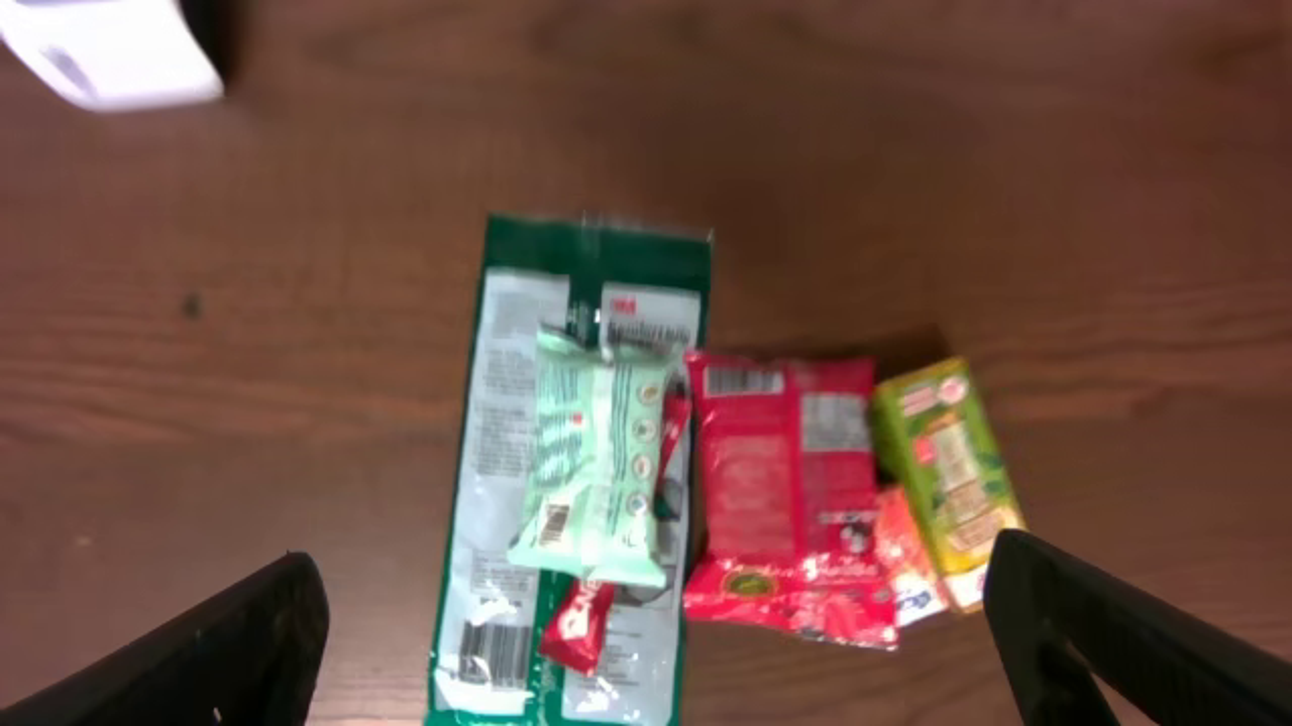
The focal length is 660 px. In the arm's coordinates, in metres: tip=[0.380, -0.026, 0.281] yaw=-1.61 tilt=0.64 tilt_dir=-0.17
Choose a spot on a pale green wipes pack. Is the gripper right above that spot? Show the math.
Pale green wipes pack: at (586, 537)
Spot straight below the gripper: (593, 525)
Error right in the picture ~ -0.004 m
Error up in the picture ~ -0.006 m
Picture right, in the arm's axes = (cos(yaw), sin(yaw)) = (cos(-1.61), sin(-1.61)) = (-0.039, -0.999)
Picture up, in the arm's axes = (-sin(yaw), cos(yaw)) = (0.999, -0.039)
Move = error right * picture right + error up * picture up = -0.004 * (-0.039, -0.999) + (-0.006) * (0.999, -0.039) = (-0.006, 0.004) m
New position = tip + move = (0.380, -0.026) + (-0.006, 0.004) = (0.374, -0.022) m
Distance to move = sqrt((-0.006)**2 + 0.004**2) = 0.007 m
Lined up (within 0.02 m)? 0.007 < 0.02, so yes
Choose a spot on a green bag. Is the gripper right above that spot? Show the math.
Green bag: at (598, 281)
Spot straight below the gripper: (593, 525)
Error right in the picture ~ 0.000 m
Error up in the picture ~ 0.143 m
Picture right, in the arm's axes = (cos(yaw), sin(yaw)) = (cos(-1.61), sin(-1.61)) = (-0.039, -0.999)
Picture up, in the arm's axes = (-sin(yaw), cos(yaw)) = (0.999, -0.039)
Move = error right * picture right + error up * picture up = 0.000 * (-0.039, -0.999) + 0.143 * (0.999, -0.039) = (0.143, -0.006) m
New position = tip + move = (0.380, -0.026) + (0.143, -0.006) = (0.523, -0.032) m
Distance to move = sqrt(0.143**2 + (-0.006)**2) = 0.143 m
Lined up (within 0.02 m)? 0.143 >= 0.02, so no
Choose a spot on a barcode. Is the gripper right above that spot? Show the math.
Barcode: at (491, 652)
Spot straight below the gripper: (593, 525)
Error right in the picture ~ -0.052 m
Error up in the picture ~ -0.067 m
Picture right, in the arm's axes = (cos(yaw), sin(yaw)) = (cos(-1.61), sin(-1.61)) = (-0.039, -0.999)
Picture up, in the arm's axes = (-sin(yaw), cos(yaw)) = (0.999, -0.039)
Move = error right * picture right + error up * picture up = -0.052 * (-0.039, -0.999) + (-0.067) * (0.999, -0.039) = (-0.065, 0.055) m
New position = tip + move = (0.380, -0.026) + (-0.065, 0.055) = (0.315, 0.029) m
Distance to move = sqrt((-0.065)**2 + 0.055**2) = 0.085 m
Lined up (within 0.02 m)? 0.085 >= 0.02, so no
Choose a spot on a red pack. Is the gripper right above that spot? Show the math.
Red pack: at (788, 575)
Spot straight below the gripper: (593, 525)
Error right in the picture ~ 0.102 m
Error up in the picture ~ -0.025 m
Picture right, in the arm's axes = (cos(yaw), sin(yaw)) = (cos(-1.61), sin(-1.61)) = (-0.039, -0.999)
Picture up, in the arm's axes = (-sin(yaw), cos(yaw)) = (0.999, -0.039)
Move = error right * picture right + error up * picture up = 0.102 * (-0.039, -0.999) + (-0.025) * (0.999, -0.039) = (-0.029, -0.101) m
New position = tip + move = (0.380, -0.026) + (-0.029, -0.101) = (0.351, -0.127) m
Distance to move = sqrt((-0.029)**2 + (-0.101)**2) = 0.105 m
Lined up (within 0.02 m)? 0.105 >= 0.02, so no
